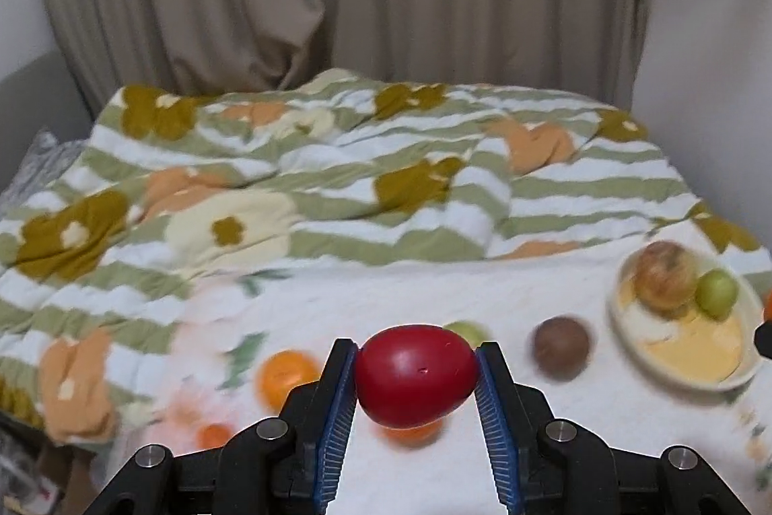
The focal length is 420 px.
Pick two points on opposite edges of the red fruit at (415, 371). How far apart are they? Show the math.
Real size ~ 2.8 cm
Edges: (408, 325), (424, 424)
Size in pixels = sqrt((424 - 408)**2 + (424 - 325)**2) = 100 px
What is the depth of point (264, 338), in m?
0.38
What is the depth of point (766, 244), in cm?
75.4
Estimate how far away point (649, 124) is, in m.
1.24
